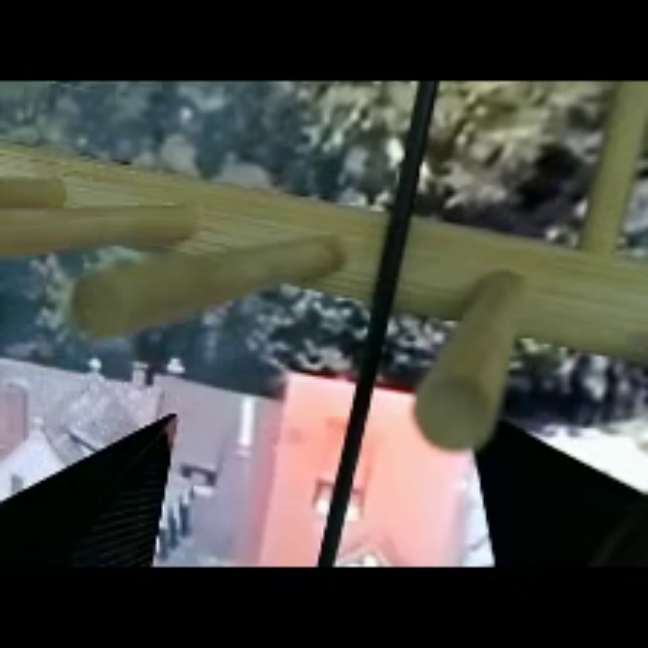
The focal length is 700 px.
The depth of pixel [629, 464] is 0.16m.
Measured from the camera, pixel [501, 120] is 0.16m away.
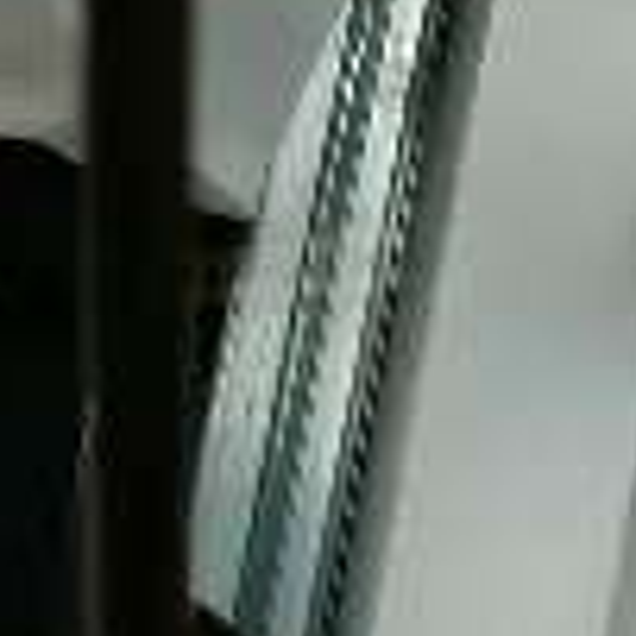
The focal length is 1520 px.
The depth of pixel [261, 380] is 0.32m.
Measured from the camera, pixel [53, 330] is 0.30m away.
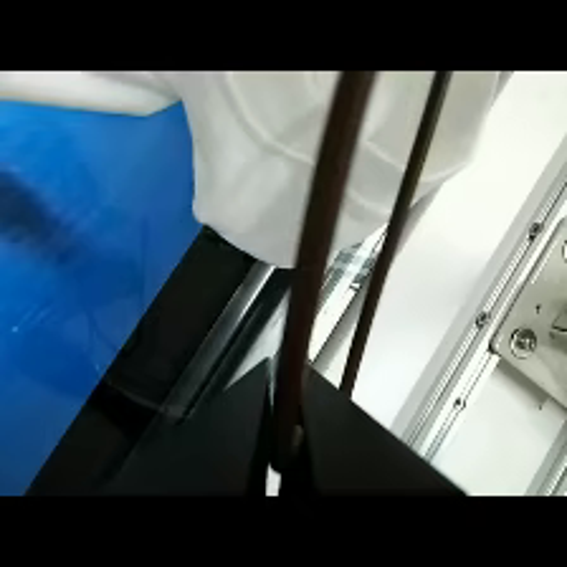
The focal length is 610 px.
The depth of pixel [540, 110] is 0.38m.
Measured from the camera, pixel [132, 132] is 0.29m away.
